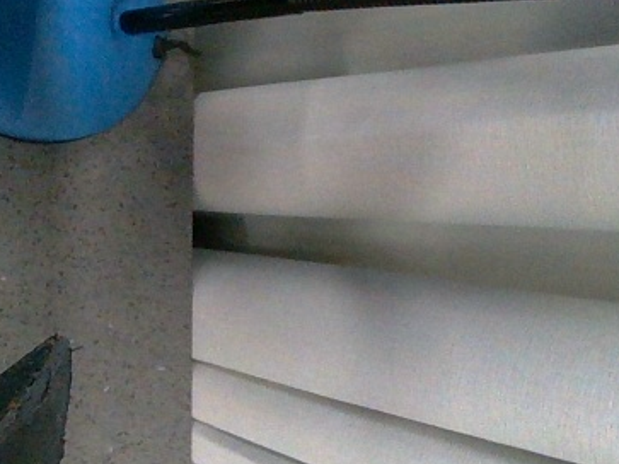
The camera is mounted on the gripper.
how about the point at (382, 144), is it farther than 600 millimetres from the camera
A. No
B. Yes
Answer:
A. No
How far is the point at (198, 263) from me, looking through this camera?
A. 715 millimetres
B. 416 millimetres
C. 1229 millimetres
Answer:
B. 416 millimetres
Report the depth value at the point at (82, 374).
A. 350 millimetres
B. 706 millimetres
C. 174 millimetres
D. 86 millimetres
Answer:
A. 350 millimetres
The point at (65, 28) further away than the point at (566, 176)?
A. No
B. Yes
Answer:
B. Yes
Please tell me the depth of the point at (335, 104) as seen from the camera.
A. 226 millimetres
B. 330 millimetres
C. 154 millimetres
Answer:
B. 330 millimetres
